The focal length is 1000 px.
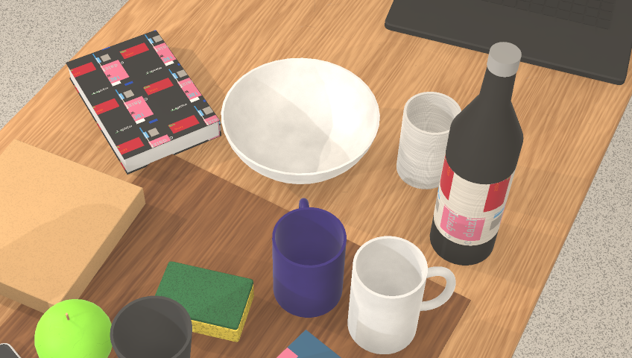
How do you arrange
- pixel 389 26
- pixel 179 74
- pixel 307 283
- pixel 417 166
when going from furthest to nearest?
pixel 389 26, pixel 179 74, pixel 417 166, pixel 307 283

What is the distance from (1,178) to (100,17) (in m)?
1.533

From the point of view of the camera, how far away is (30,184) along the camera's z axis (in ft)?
3.827

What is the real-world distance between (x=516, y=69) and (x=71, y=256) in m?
0.524

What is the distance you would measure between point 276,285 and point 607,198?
54.99 inches

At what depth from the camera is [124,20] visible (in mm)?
1396

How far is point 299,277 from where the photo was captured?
1.039 metres

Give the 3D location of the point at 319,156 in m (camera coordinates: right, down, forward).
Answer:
(0.004, -0.027, 1.242)

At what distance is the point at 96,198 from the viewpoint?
1.156 m

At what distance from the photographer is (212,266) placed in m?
1.138

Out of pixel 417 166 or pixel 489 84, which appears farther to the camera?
pixel 417 166

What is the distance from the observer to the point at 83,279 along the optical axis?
1.103m

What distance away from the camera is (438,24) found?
4.551ft

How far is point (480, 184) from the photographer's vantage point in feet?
3.389

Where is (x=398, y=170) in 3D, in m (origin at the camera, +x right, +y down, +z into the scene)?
(0.102, -0.011, 1.229)

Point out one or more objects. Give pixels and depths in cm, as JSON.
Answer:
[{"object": "bowl", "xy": [300, 119], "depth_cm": 127.9}, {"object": "box", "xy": [57, 224], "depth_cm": 113.2}]

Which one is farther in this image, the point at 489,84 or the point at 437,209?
the point at 437,209

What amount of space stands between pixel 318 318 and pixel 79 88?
455 mm
